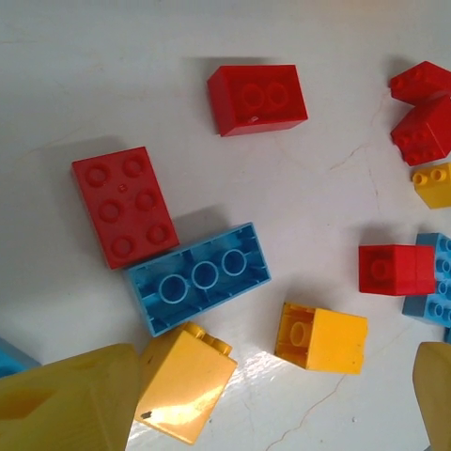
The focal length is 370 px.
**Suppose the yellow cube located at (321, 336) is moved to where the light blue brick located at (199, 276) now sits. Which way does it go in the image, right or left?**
Left.

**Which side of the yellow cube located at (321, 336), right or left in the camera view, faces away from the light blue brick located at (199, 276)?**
Right.

